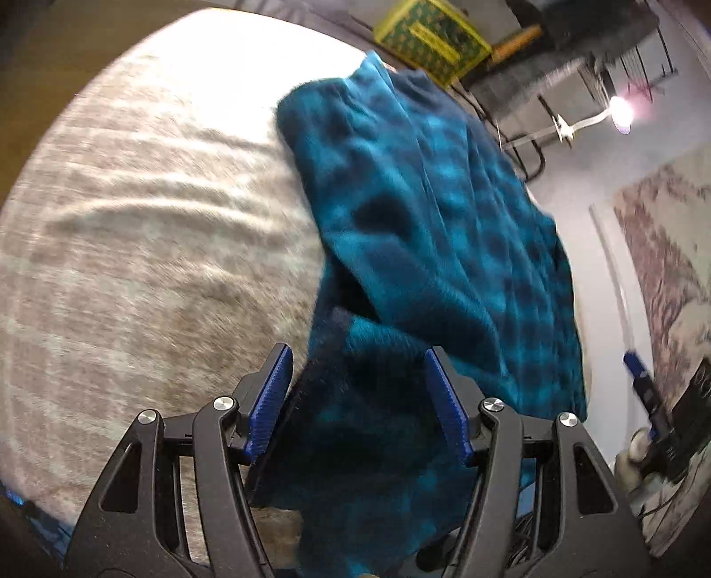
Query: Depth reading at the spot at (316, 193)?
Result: Roughly 189 mm.
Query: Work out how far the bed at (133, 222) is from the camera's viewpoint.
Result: Roughly 121 mm.
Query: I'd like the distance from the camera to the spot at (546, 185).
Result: Roughly 1164 mm.
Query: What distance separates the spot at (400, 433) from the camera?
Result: Roughly 133 mm.
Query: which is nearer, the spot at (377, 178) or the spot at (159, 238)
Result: The spot at (159, 238).
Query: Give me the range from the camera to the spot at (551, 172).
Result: Roughly 1144 mm.
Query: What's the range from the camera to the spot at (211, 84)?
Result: Roughly 175 mm.
